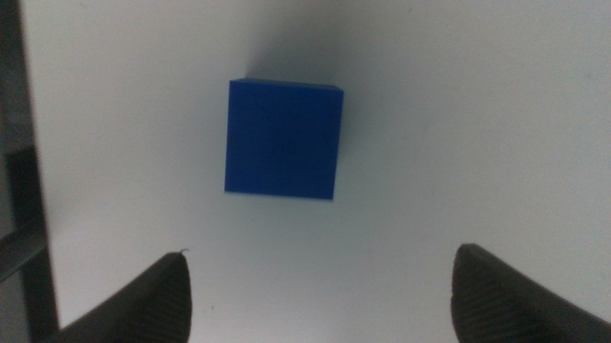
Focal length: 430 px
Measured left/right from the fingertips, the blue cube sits 1.3 centimetres to the left.
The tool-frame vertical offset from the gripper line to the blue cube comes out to 2.6 centimetres up.
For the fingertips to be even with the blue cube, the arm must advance 8.1 centimetres.
